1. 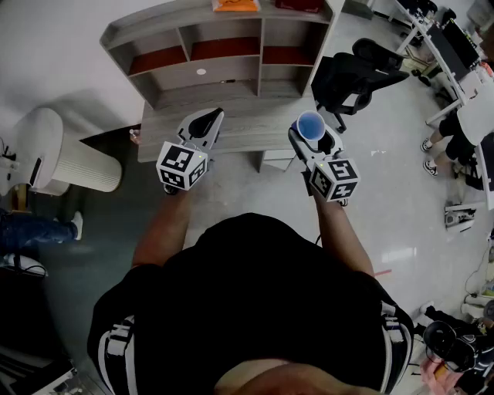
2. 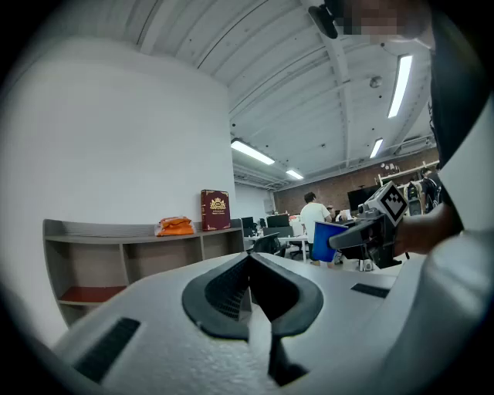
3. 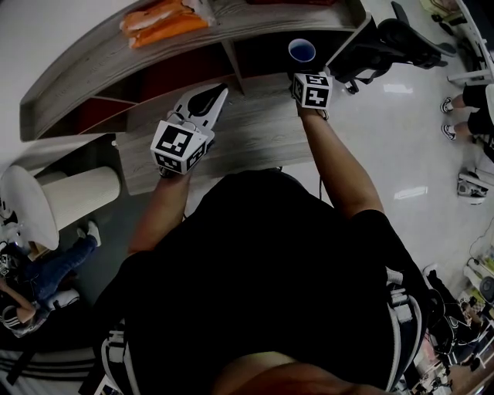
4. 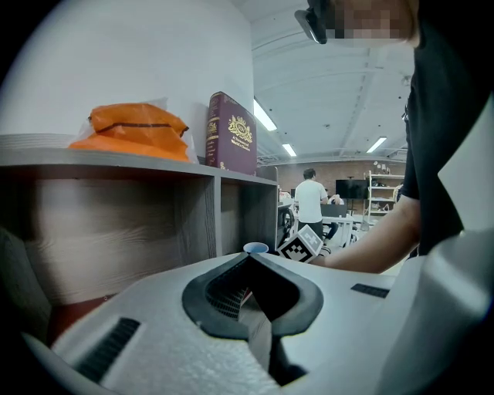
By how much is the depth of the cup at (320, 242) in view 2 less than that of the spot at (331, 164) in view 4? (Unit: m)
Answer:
3.538 m
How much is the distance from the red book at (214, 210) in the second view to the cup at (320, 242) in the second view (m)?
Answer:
~0.532 m
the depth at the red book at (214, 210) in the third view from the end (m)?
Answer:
~0.621 m
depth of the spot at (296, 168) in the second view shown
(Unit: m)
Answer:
~4.027 m
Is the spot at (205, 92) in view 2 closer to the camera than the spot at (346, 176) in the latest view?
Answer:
yes
